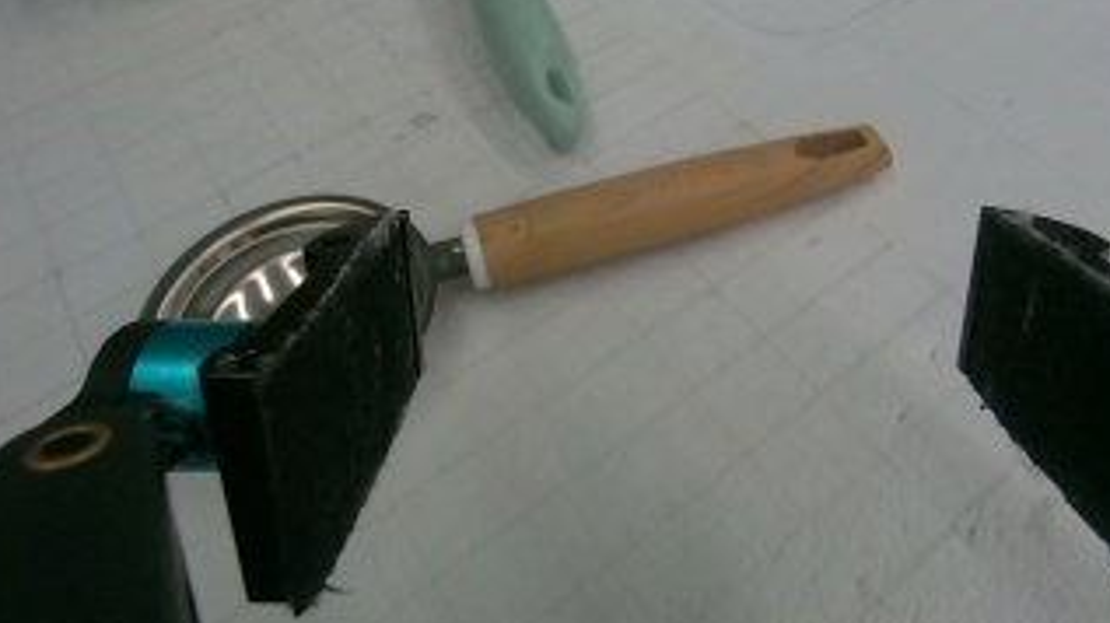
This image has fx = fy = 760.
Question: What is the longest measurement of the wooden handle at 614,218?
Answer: Roughly 11.8cm.

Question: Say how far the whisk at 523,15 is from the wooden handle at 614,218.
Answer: Roughly 8.4cm.

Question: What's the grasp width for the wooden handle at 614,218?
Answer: Roughly 1.9cm.

